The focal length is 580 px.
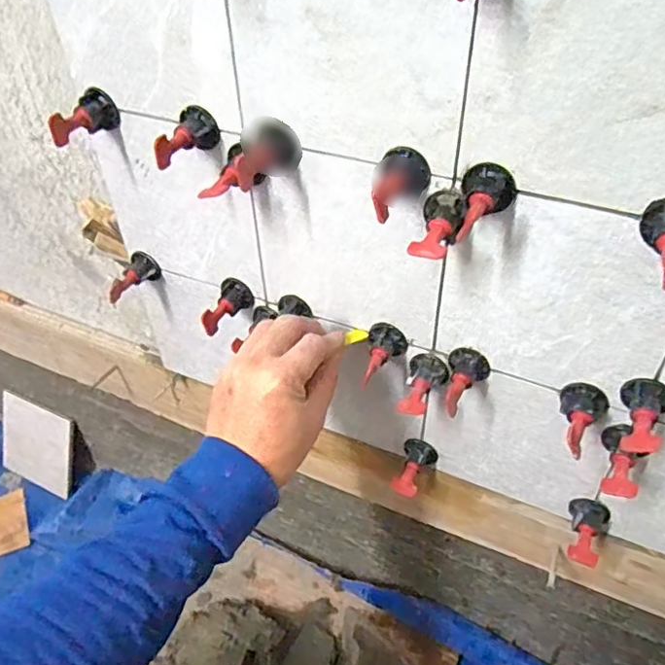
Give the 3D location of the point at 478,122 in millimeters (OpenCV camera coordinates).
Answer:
(82, -118, 321)

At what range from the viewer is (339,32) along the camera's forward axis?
0.325m

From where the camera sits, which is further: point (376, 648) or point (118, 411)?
point (118, 411)

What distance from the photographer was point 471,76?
0.306m

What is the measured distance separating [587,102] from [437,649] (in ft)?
2.397

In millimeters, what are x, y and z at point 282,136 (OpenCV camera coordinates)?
(-33, -130, 382)

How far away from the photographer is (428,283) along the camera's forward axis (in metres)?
0.412

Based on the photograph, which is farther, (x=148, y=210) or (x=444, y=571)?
(x=444, y=571)

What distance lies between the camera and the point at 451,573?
0.716 m

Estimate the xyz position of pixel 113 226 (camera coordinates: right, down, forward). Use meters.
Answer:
(-0.206, -0.100, 0.547)

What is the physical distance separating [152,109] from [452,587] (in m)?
0.649

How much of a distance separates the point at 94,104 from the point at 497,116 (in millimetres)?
297

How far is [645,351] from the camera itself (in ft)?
1.208

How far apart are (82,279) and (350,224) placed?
0.394 meters

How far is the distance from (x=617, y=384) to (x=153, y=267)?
1.319 feet

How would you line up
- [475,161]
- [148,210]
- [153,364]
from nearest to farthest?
1. [475,161]
2. [148,210]
3. [153,364]

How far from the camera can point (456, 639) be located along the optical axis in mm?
773

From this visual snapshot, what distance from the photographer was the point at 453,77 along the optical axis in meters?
0.311

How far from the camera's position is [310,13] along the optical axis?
0.325 m

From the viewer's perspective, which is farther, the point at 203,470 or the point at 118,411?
the point at 118,411

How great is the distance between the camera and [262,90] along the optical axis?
370 mm

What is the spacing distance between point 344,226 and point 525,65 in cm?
16.1

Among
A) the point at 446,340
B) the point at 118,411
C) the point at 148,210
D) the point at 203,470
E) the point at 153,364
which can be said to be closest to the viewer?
the point at 203,470
